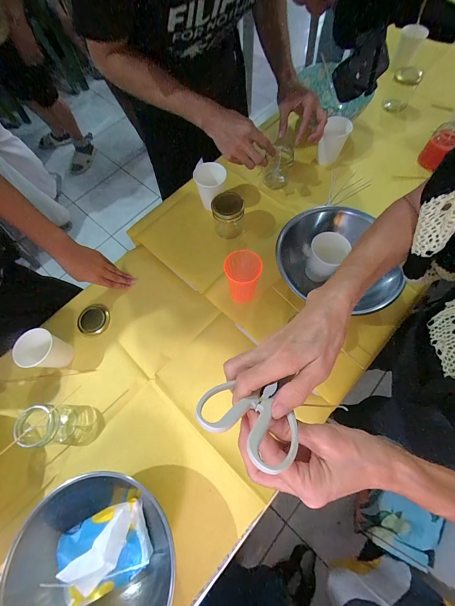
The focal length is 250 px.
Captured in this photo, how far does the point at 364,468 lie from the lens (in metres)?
0.204

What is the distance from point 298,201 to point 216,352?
16.87 inches

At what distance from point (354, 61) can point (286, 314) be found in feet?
1.321

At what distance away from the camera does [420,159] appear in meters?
0.644

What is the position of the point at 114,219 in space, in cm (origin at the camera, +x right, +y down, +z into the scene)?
(-64.9, -48.0, 146.1)

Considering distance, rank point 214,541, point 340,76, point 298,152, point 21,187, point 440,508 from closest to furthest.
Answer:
1. point 440,508
2. point 340,76
3. point 214,541
4. point 298,152
5. point 21,187

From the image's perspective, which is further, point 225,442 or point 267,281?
point 267,281

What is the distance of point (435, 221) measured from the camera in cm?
26.5

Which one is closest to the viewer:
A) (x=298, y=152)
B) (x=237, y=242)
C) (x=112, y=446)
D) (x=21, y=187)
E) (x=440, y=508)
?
(x=440, y=508)

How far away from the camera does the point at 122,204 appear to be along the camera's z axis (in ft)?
4.767

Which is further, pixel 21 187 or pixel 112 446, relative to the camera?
pixel 21 187

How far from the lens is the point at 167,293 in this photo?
0.585 m

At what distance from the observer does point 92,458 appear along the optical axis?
1.558ft

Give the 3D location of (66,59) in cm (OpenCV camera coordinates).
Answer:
(-95.9, -144.7, 150.9)

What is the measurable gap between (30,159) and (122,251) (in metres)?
0.567

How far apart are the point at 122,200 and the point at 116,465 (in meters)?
1.376

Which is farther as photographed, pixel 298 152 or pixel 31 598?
pixel 298 152

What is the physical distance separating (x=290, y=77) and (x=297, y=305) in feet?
1.843

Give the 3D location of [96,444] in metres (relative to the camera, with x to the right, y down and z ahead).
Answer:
(-0.251, 0.270, 0.485)

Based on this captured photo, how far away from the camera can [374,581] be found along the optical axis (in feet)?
2.176

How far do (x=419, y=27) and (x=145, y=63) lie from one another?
0.869m

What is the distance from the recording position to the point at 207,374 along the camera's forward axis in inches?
20.90

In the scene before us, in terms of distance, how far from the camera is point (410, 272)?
1.127 feet
